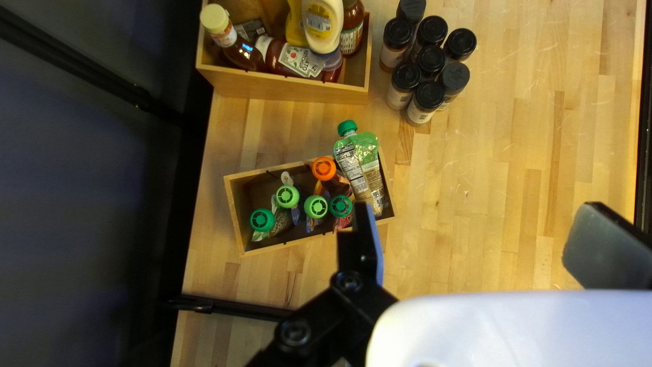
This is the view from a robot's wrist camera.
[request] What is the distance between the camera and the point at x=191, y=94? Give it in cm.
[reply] About 91.5 cm
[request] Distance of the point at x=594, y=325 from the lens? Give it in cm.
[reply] About 7.2 cm
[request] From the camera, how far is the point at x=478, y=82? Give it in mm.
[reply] About 647 mm
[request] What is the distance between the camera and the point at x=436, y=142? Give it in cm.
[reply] About 64.2 cm
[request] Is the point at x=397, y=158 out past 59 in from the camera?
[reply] No
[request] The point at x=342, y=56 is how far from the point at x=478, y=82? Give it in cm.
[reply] About 25.2 cm
